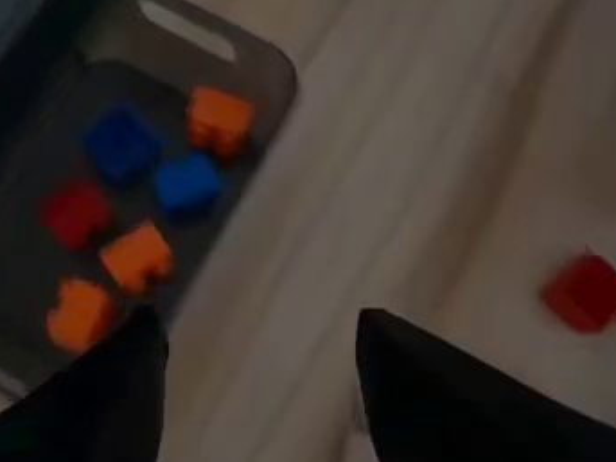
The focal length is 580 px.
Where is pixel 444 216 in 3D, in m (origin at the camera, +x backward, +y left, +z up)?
(-0.358, -0.078, 0.008)

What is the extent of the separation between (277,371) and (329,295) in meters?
0.05

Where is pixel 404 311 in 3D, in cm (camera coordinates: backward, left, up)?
(-34.1, -5.3, -4.6)

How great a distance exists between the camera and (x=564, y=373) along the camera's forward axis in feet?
1.14

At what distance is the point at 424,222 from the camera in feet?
1.17

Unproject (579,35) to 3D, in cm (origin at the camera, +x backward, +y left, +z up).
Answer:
(-40.1, -17.0, 12.5)

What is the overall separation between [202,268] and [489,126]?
19.6 cm

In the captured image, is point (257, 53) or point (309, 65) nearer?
point (257, 53)

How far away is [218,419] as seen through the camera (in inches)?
12.17

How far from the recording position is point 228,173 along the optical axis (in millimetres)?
330

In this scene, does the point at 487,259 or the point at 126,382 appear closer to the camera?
the point at 126,382

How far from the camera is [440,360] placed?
8.5 centimetres

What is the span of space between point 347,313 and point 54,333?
15.9 centimetres

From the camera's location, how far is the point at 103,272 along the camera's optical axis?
31.2cm

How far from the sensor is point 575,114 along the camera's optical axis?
1.272ft

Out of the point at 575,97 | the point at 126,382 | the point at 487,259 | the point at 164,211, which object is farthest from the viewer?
the point at 575,97

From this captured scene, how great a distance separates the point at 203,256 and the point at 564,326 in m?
0.21

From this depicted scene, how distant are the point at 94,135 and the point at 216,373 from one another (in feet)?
0.48

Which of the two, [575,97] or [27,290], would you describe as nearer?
[27,290]

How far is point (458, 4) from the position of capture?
39.3 centimetres

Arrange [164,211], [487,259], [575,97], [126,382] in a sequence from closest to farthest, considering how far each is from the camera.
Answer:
[126,382] → [164,211] → [487,259] → [575,97]

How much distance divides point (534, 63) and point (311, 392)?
24.8cm

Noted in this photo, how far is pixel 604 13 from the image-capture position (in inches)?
16.06
